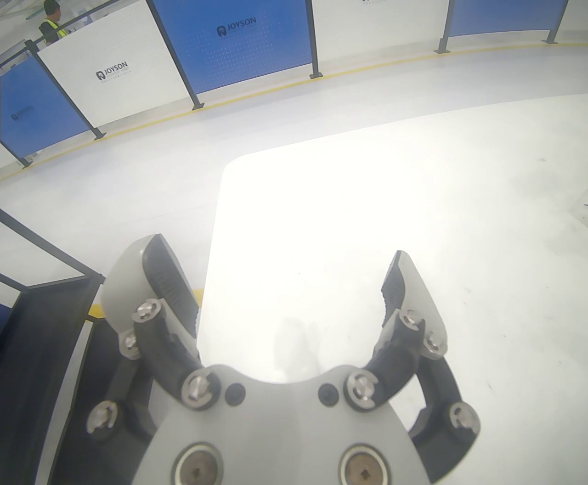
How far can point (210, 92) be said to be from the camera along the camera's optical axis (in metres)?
2.637

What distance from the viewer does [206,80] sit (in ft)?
8.299

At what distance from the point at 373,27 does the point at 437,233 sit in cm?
311.7

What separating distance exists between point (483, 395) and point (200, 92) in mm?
3371

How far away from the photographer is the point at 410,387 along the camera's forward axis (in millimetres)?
186

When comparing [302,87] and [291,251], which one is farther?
[302,87]

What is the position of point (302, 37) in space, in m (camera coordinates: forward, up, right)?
(2.260, 2.207, 0.185)

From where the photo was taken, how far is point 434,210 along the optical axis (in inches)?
11.44

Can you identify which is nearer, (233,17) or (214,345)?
(214,345)

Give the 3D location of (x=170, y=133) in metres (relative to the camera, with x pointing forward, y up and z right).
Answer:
(2.419, 1.220, -1.294)

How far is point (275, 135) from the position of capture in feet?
6.304

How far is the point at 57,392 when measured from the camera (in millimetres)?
532

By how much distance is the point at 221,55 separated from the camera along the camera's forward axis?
233.9 cm

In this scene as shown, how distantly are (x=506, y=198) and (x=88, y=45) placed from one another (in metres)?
3.635

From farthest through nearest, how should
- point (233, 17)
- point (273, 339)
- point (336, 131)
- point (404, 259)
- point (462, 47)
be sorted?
point (462, 47) > point (233, 17) > point (336, 131) > point (273, 339) > point (404, 259)

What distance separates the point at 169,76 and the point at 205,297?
3.195 meters

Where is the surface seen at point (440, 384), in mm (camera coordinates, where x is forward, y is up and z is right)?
(70, -47, 52)

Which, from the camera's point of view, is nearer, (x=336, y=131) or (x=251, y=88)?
(x=336, y=131)

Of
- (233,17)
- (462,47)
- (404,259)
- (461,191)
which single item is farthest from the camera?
(462,47)

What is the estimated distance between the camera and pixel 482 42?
2.246 meters

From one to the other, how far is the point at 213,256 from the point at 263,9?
9.491ft

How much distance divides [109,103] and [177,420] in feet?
12.382

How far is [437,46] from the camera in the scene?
2348 millimetres
